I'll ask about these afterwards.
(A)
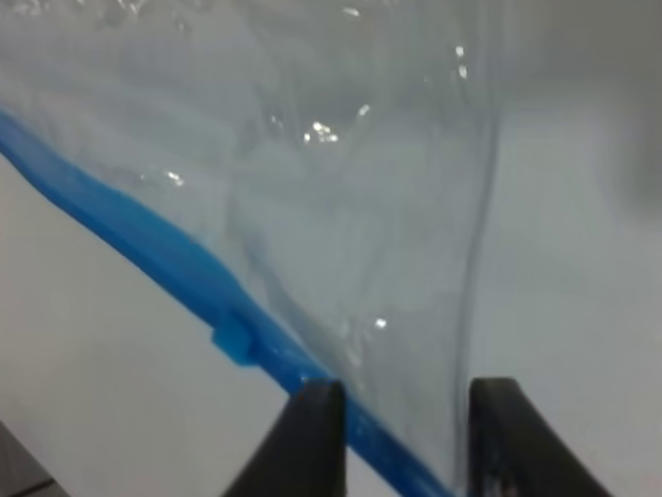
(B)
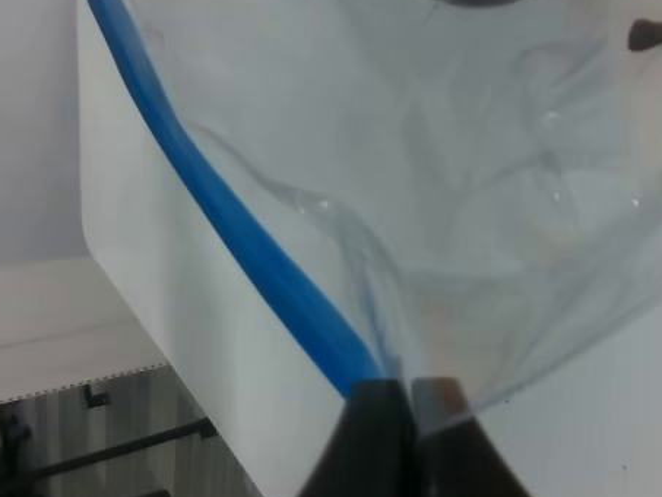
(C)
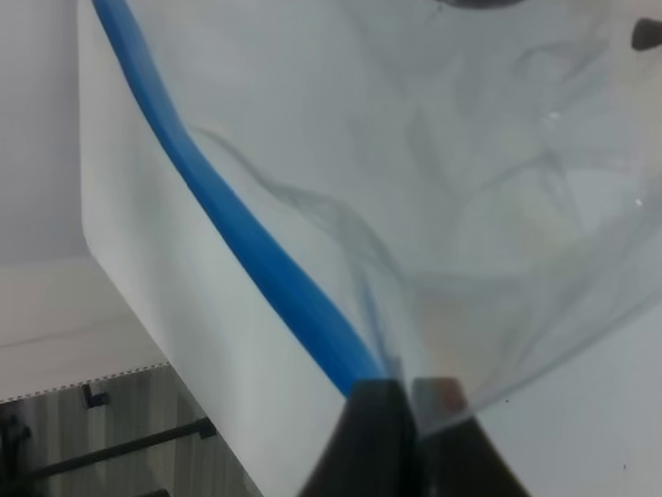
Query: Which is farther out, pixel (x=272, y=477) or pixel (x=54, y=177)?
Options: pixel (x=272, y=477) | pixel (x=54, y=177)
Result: pixel (x=54, y=177)
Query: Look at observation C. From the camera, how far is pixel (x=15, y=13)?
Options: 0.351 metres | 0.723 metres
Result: 0.723 metres
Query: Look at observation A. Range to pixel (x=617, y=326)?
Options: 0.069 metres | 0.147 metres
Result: 0.147 metres
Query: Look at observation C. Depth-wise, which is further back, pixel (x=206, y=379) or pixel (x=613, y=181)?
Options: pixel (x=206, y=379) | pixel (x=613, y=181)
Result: pixel (x=206, y=379)
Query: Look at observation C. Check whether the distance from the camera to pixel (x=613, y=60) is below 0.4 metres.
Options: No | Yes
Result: Yes
